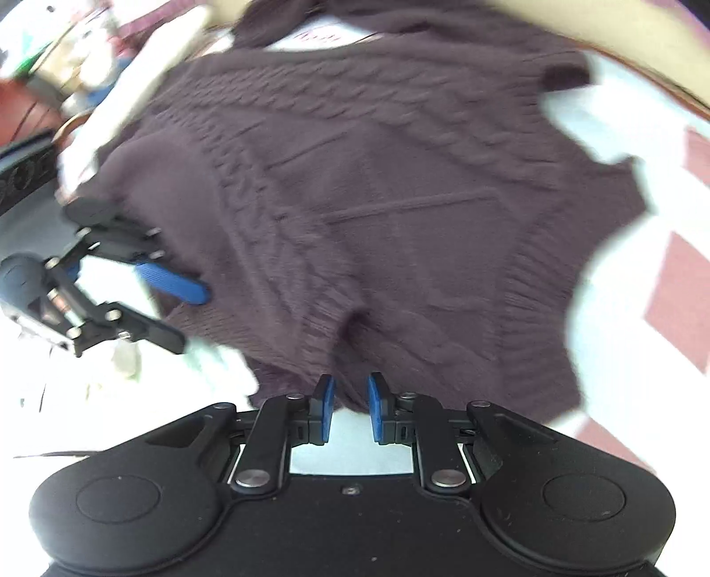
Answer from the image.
In this picture, how far from the camera is pixel [291, 519]? Tell me briefly.
Answer:
The distance from the camera to pixel [291, 519] is 45 millimetres.
Pixel [523, 512] or pixel [448, 177]: which one is nearer the camera? Tell me briefly.
Answer:
The nearer to the camera, of pixel [523, 512] and pixel [448, 177], is pixel [523, 512].
Distance, pixel [163, 408] to pixel [448, 177]? Tell me briefly.
Answer:
A straight line from pixel [163, 408] to pixel [448, 177] would be 307 millimetres long.
Work out how far pixel [572, 391] is from the camera's viewpoint. Tell me briefly.
Answer:
In camera coordinates, pixel [572, 391] has a depth of 150 millimetres.
